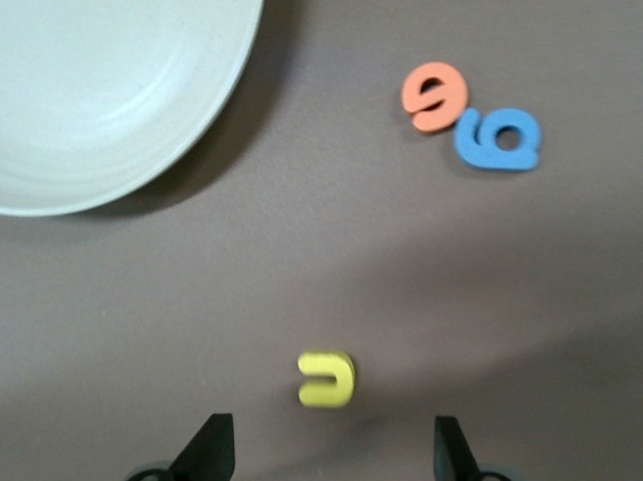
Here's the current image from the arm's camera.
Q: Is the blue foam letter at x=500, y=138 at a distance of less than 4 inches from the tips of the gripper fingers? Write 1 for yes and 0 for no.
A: 0
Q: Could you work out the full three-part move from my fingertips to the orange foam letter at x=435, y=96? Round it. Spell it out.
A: Right two inches; up five inches; forward one inch.
